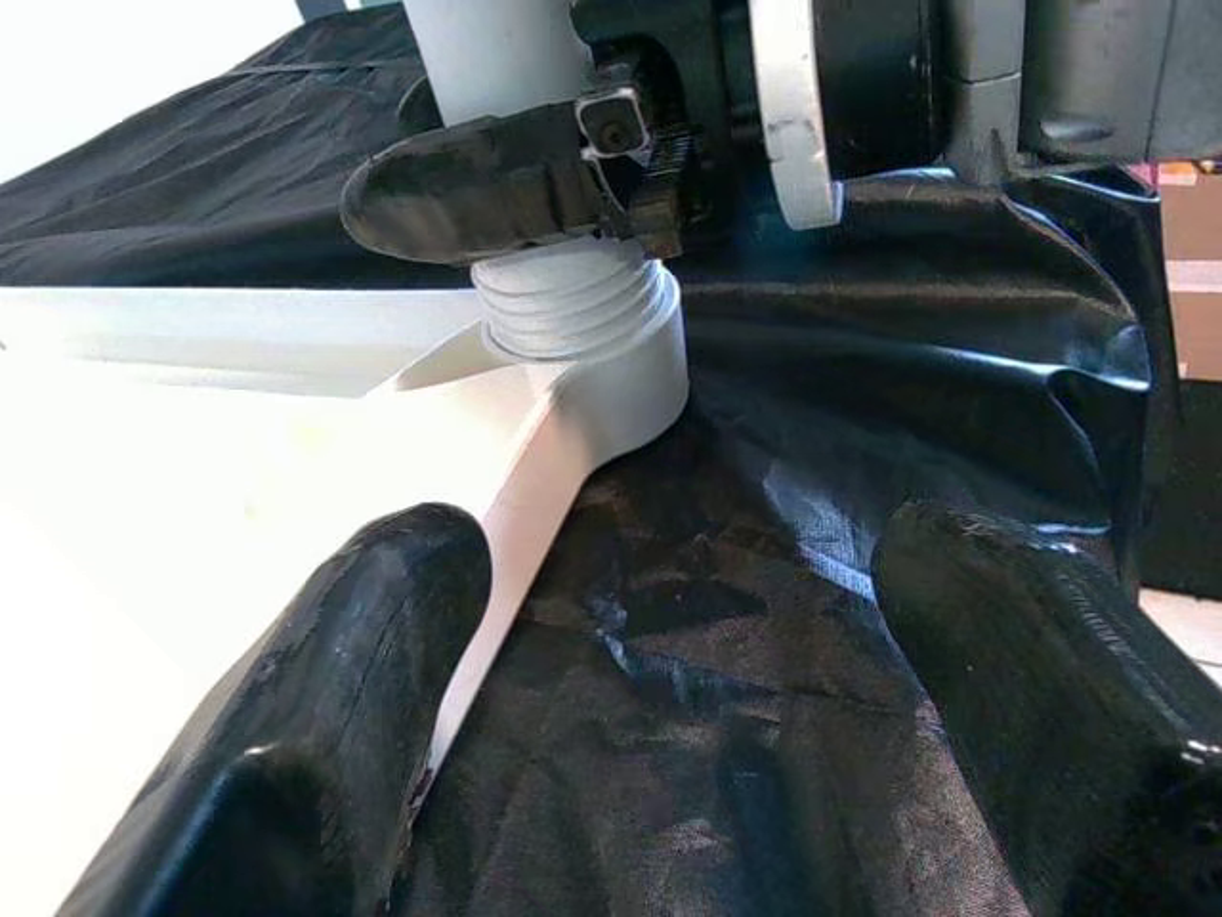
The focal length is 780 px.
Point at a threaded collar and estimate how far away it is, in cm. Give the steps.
Pixel: (571, 316)
Edges: (490, 317), (664, 280)
Size in pixels = sqrt((664 - 490)^2 + (317 - 280)^2) = 178 px
Physical size ≈ 4.5 cm
Distance from the camera = focal length * physical size / size in pixels = 780 * 4.5 / 178 = 19.7 cm
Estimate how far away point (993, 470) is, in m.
0.19
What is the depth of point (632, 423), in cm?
20.5
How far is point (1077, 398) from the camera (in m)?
0.19
